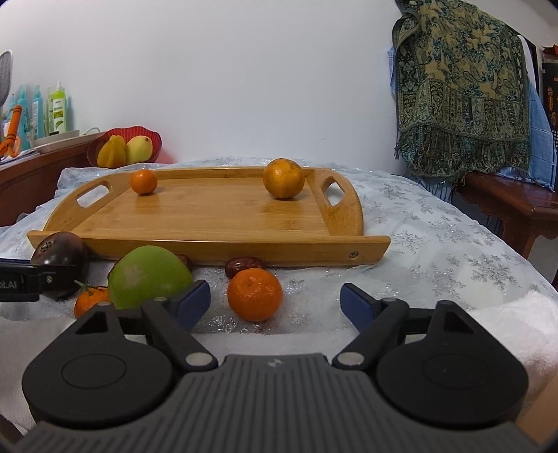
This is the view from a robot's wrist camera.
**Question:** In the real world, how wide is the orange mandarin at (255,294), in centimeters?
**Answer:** 3.4

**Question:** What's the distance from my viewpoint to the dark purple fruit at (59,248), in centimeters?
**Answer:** 15.3

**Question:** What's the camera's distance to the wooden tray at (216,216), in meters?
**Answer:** 0.278

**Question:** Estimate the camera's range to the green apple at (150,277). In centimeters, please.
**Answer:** 12.5

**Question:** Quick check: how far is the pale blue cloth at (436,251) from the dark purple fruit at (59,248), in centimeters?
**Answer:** 34.9

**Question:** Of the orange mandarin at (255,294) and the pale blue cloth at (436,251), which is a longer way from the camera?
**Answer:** pale blue cloth

